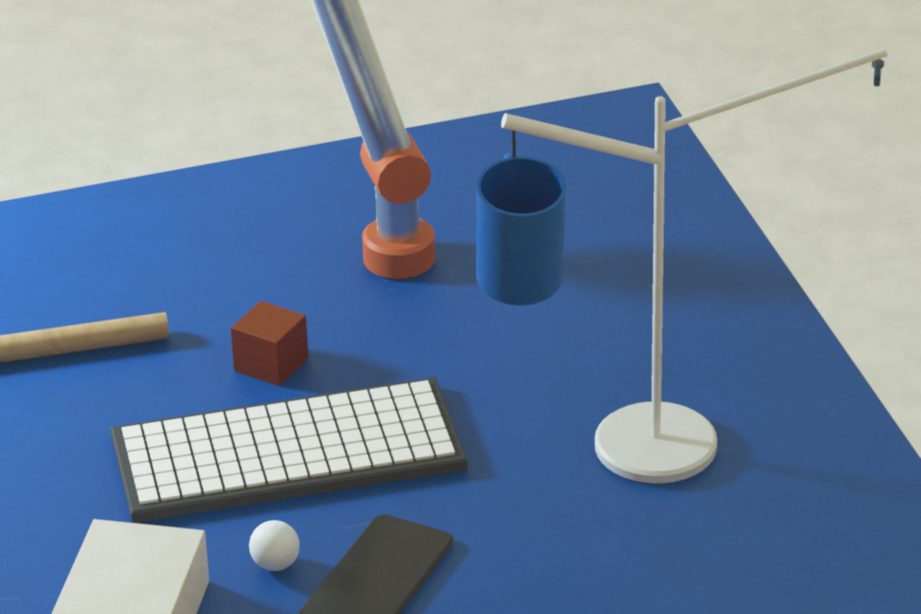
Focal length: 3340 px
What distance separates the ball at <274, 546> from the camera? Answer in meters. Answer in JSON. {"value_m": 2.84}
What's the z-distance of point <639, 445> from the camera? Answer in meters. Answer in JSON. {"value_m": 2.97}
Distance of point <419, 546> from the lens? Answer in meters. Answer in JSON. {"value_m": 2.87}
